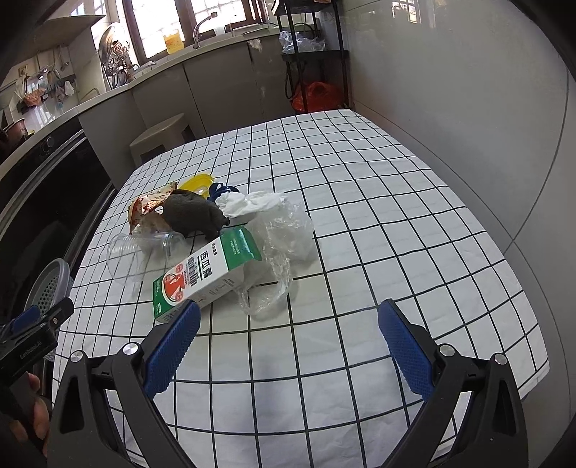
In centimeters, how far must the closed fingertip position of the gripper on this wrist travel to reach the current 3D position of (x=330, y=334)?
6.5

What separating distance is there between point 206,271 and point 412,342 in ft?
0.556

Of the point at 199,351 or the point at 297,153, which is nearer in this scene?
the point at 199,351

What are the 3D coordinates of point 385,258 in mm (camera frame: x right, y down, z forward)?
(97, 12, 210)

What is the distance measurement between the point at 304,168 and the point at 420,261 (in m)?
0.227

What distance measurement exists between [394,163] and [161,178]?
1.604 ft

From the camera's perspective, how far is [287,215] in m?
0.205

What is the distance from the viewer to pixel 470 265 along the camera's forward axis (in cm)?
17.9

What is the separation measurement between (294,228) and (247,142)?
0.345 metres

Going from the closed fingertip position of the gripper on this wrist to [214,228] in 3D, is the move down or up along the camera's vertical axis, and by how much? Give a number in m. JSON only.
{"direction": "up", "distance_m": 0.057}

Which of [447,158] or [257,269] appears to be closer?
[257,269]

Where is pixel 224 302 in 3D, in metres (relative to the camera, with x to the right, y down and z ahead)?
(-0.065, 0.056, 0.208)

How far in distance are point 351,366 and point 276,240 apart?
13.0cm

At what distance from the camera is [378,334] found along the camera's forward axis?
0.163m

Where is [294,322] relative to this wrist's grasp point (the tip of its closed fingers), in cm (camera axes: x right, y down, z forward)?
(0.3, 3.0, 5.5)

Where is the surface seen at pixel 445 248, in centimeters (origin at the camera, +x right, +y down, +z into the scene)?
(17.2, 0.3, 20.1)

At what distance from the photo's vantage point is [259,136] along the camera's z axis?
465 mm

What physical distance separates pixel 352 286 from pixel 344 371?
79mm

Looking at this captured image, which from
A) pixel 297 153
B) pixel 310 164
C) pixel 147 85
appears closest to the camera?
pixel 310 164

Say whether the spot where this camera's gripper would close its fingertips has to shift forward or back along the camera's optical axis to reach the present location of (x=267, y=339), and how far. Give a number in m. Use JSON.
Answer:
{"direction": "forward", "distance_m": 0.048}

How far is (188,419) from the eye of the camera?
0.133m

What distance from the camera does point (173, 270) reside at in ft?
0.682

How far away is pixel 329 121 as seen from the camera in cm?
46.6

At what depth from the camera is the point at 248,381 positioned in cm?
15.5

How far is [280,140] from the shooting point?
42.8 centimetres

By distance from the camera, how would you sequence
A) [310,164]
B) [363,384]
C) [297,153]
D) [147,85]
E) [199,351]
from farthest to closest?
1. [147,85]
2. [297,153]
3. [310,164]
4. [199,351]
5. [363,384]

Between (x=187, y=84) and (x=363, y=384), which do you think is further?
(x=187, y=84)
